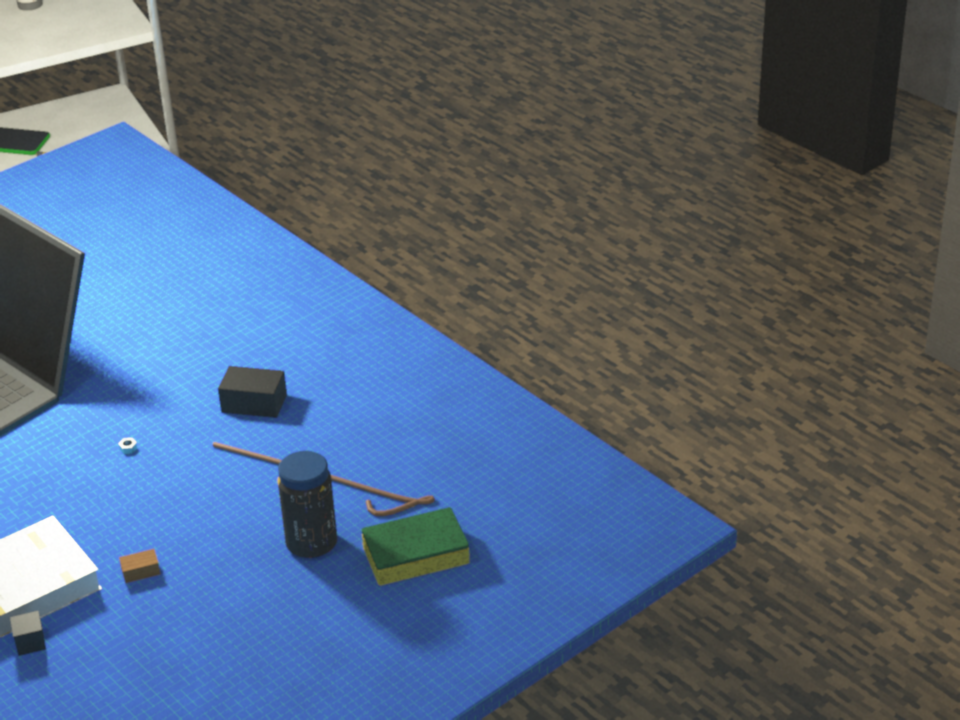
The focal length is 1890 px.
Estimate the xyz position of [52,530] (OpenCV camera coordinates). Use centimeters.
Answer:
(-50.3, 20.0, 221.7)

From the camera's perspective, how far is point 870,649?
115.10 inches

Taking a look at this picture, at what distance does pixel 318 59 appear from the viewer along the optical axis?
4.532 meters

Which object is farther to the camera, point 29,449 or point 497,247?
point 497,247

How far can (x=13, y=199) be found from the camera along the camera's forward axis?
287.2 centimetres

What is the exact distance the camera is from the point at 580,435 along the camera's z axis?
7.796 ft

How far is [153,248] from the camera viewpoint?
9.024 feet

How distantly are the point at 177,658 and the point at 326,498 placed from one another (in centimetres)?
24.6

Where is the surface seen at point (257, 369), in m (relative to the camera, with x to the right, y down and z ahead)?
(-0.288, 0.012, 2.441)

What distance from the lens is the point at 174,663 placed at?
2.082m

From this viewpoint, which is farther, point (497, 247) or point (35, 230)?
point (497, 247)

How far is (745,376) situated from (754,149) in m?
0.821

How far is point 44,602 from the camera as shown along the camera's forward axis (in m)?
2.139

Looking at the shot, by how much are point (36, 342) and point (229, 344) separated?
25.6 cm

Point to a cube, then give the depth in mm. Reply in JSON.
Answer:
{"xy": [28, 633], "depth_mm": 2084}

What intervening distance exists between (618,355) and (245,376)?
49.36 inches

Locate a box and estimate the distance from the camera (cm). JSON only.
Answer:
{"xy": [252, 391], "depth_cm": 240.4}

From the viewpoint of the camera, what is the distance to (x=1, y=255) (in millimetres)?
2495

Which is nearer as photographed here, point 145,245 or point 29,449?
point 29,449
